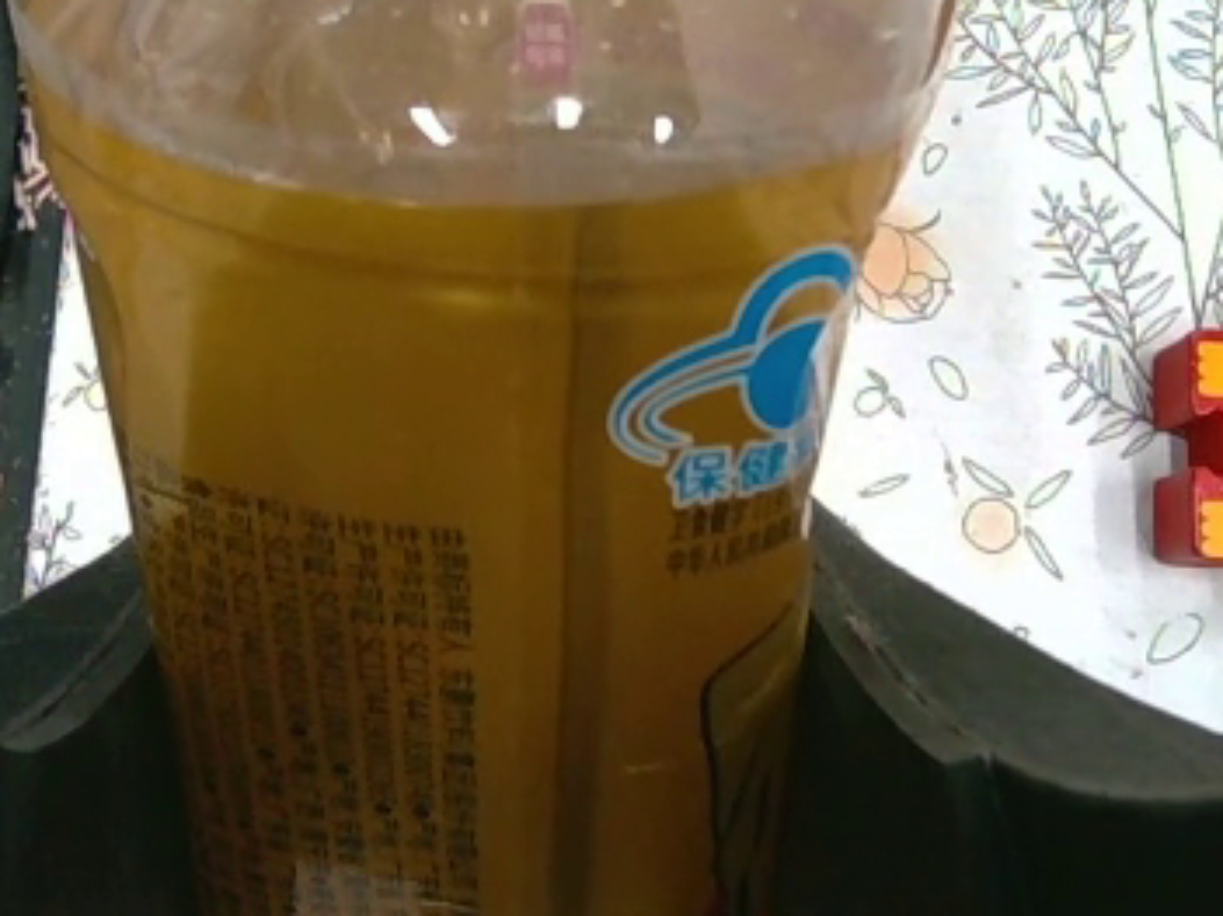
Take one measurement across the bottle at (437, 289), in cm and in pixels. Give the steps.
Physical size ≈ 4.2 cm
Endpoints: (88, 289), (848, 289)
Size in the image = 848 - 88 = 760 px
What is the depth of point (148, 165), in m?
0.070
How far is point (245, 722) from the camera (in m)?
0.086
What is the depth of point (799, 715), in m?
0.096
